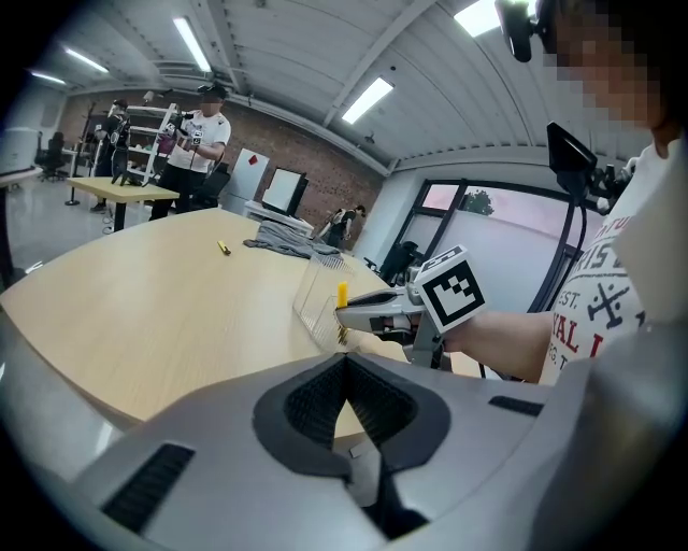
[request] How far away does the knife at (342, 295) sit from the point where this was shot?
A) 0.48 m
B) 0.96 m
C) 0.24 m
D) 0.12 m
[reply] C)
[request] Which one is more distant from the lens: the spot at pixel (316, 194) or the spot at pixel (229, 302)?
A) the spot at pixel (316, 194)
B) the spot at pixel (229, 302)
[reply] A)
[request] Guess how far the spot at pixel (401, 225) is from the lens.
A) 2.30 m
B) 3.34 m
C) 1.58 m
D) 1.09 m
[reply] B)
